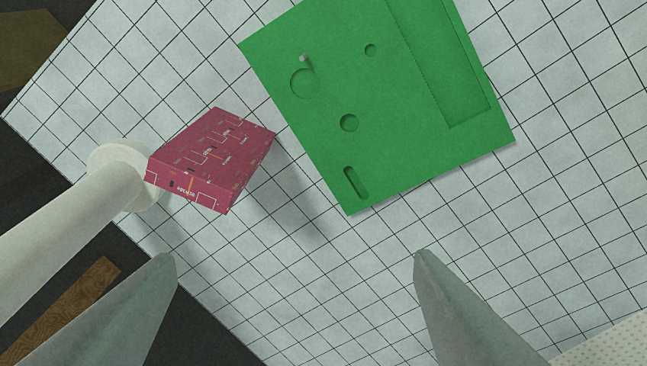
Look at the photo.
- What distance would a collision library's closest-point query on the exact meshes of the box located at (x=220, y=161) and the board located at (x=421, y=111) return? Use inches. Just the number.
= 0.8
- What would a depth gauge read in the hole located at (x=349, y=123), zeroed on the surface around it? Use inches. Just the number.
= 0.3
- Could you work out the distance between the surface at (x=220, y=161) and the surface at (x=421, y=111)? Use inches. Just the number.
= 7.9
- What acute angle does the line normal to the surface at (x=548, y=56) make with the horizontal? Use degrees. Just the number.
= 90
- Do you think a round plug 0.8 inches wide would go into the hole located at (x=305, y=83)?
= Yes.
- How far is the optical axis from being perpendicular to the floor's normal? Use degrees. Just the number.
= 63
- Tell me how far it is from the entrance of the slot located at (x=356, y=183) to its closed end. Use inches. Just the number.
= 0.4
